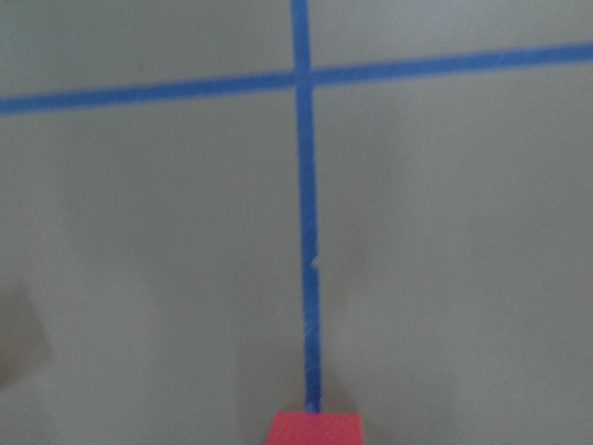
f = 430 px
<question>what is distance of point (115, 70) to the camera</question>
<answer>Around 25.7 cm.</answer>
<question>Depth estimate for point (478, 384), please.</question>
<answer>Around 23.8 cm.</answer>
<question>Can you measure point (115, 70) to point (478, 384)?</question>
<answer>Around 27.9 cm.</answer>
<question>Estimate the distance from the camera to point (228, 327).</question>
<answer>Around 25.2 cm.</answer>
<question>Estimate the distance from the camera to point (447, 322).</question>
<answer>Around 23.9 cm.</answer>
<question>At what distance from the camera does point (427, 30) appear?</question>
<answer>Around 23.9 cm.</answer>
